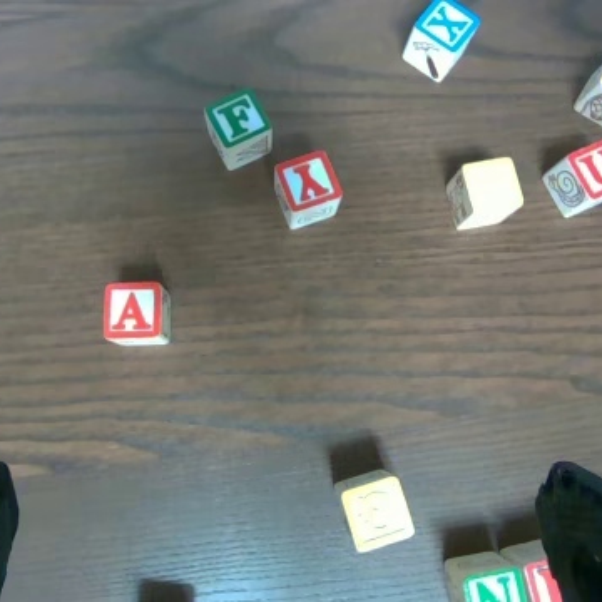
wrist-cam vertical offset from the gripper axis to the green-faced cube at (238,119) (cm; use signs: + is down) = -3.0
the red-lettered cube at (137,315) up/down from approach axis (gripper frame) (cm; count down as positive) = 6.0
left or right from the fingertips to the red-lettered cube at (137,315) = left
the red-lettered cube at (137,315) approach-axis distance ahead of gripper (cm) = 18.4
